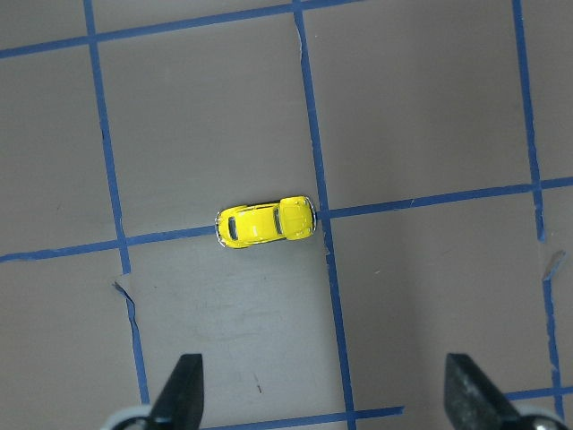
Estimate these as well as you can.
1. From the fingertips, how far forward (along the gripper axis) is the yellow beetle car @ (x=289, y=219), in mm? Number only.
293
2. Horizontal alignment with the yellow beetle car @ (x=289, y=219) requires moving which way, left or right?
left
